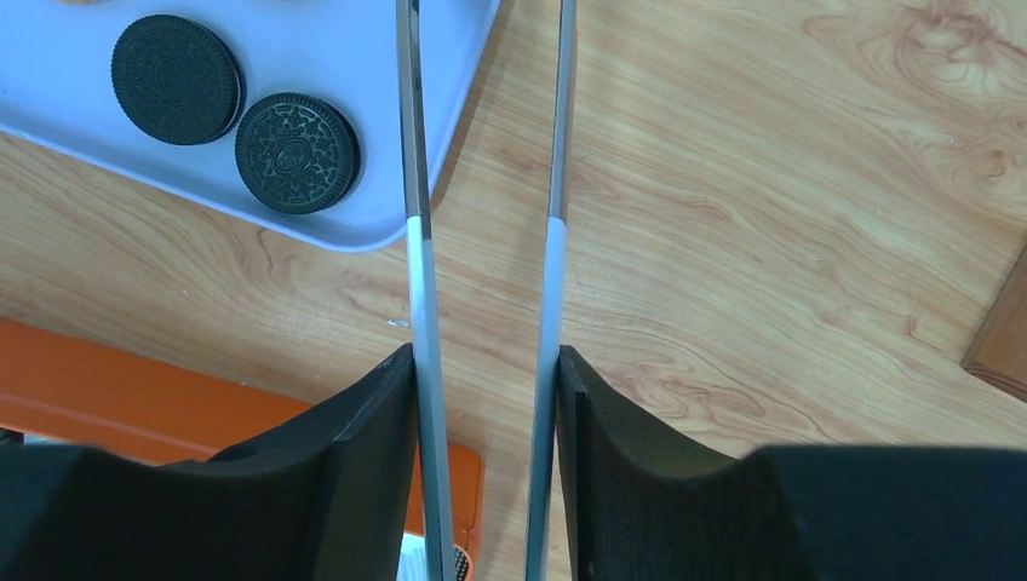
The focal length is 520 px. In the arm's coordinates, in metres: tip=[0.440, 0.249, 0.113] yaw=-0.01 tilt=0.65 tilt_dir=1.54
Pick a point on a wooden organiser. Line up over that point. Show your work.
Wooden organiser: at (91, 393)
Going straight down, the gripper lands at: (493, 289)
Gap right in the image ~ -0.160 m
Gap up in the image ~ -0.035 m
Image right, in the arm's axes = (cos(yaw), sin(yaw)) = (cos(-0.01), sin(-0.01)) = (1.000, -0.010)
Image up, in the arm's axes = (-sin(yaw), cos(yaw)) = (0.010, 1.000)
Move = gap right * image right + gap up * image up = -0.160 * (1.000, -0.010) + (-0.035) * (0.010, 1.000) = (-0.160, -0.033) m
Target = tip + move = (0.440, 0.249) + (-0.160, -0.033) = (0.280, 0.216) m
Length of the move = sqrt((-0.160)**2 + (-0.033)**2) = 0.163 m
Lined up already (within 0.02 m)? 0.163 >= 0.02, so no
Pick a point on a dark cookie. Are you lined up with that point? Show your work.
Dark cookie: at (297, 148)
Going straight down, the gripper lands at: (493, 289)
Gap right in the image ~ -0.075 m
Gap up in the image ~ 0.060 m
Image right, in the arm's axes = (cos(yaw), sin(yaw)) = (cos(-0.01), sin(-0.01)) = (1.000, -0.010)
Image up, in the arm's axes = (-sin(yaw), cos(yaw)) = (0.010, 1.000)
Move = gap right * image right + gap up * image up = -0.075 * (1.000, -0.010) + 0.060 * (0.010, 1.000) = (-0.074, 0.061) m
Target = tip + move = (0.440, 0.249) + (-0.074, 0.061) = (0.366, 0.310) m
Length of the move = sqrt((-0.074)**2 + 0.061**2) = 0.096 m
Lined up (within 0.02 m)? 0.096 >= 0.02, so no
